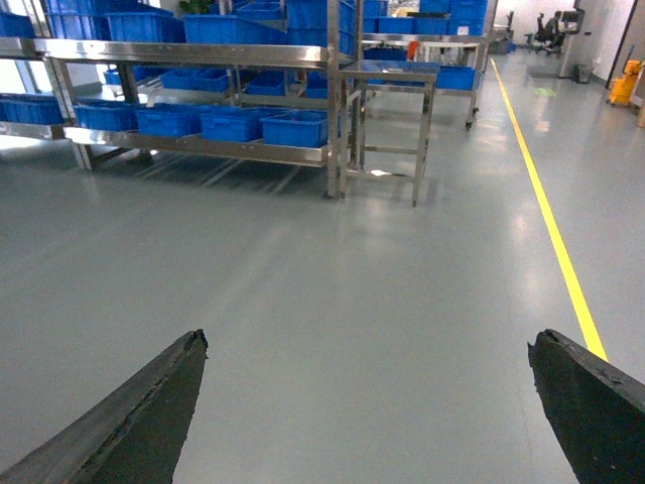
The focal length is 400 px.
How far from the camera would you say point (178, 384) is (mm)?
83
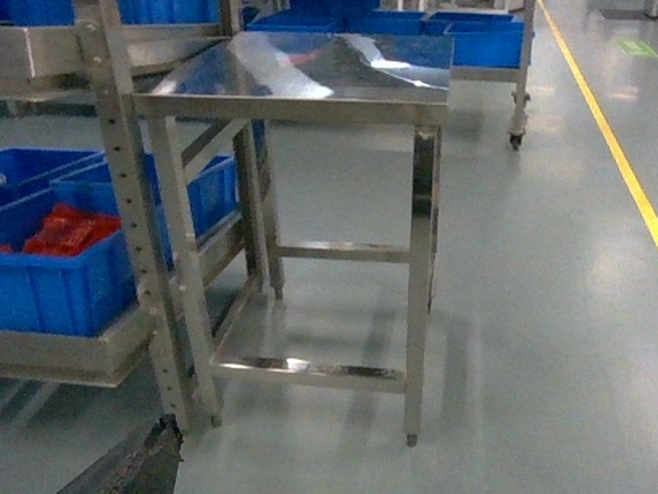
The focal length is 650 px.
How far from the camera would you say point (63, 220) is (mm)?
1604
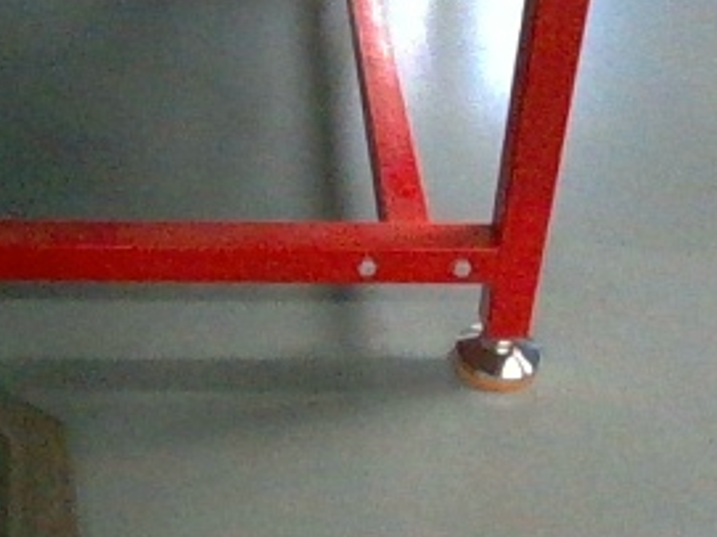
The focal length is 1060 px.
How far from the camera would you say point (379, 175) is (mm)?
1026
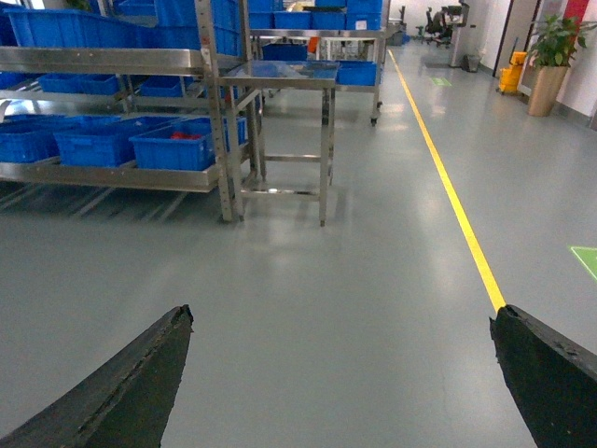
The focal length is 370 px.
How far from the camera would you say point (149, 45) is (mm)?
2116
